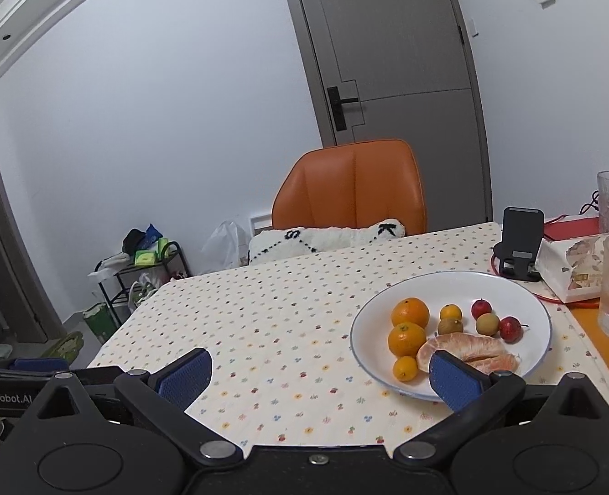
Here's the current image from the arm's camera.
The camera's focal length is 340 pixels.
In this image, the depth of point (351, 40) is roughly 4.9 feet.
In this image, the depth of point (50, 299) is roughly 7.3 feet.
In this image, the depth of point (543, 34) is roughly 2.5 feet.
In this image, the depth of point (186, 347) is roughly 1.5 feet.
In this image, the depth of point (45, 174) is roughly 6.4 feet.
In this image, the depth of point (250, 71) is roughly 5.4 feet.
